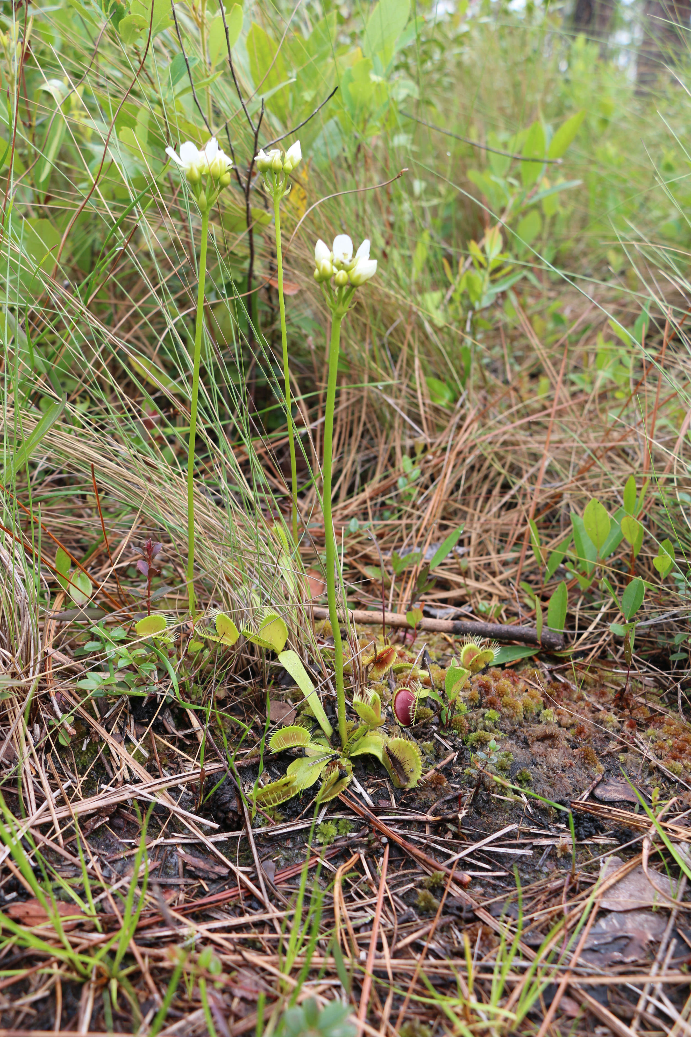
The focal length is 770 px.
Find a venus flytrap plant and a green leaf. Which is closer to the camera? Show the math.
Venus flytrap plant: pixel (339, 301), depth ≈ 31.8 cm
Green leaf: pixel (306, 688), depth ≈ 39.0 cm
Comparison: 31.8 < 39.0
Closer to the camera: venus flytrap plant
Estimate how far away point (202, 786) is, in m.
0.367
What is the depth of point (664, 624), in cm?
47.3
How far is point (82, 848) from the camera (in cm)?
34.0
